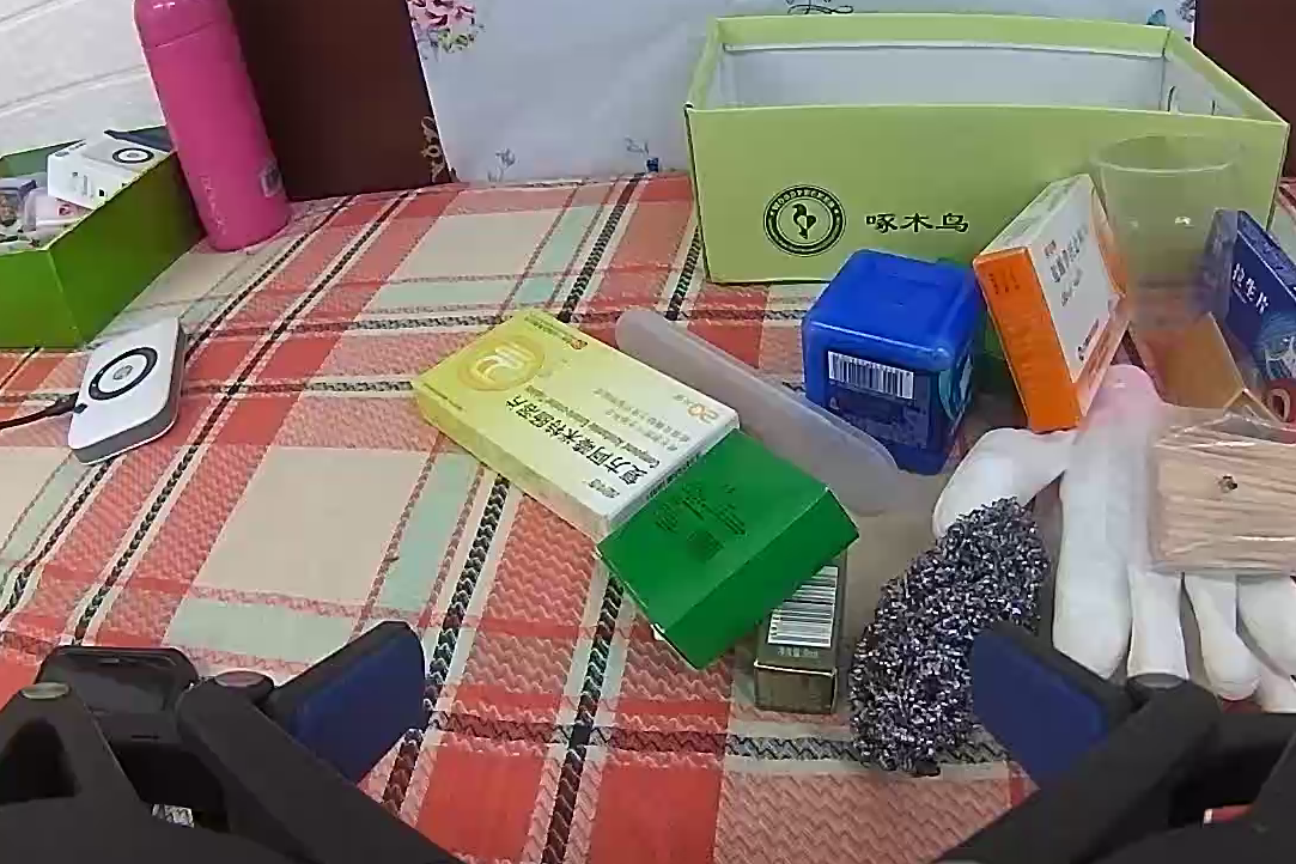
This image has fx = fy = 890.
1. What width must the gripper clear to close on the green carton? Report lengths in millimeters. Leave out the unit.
60
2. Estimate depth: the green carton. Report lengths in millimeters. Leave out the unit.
242
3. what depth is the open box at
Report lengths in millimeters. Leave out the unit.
363
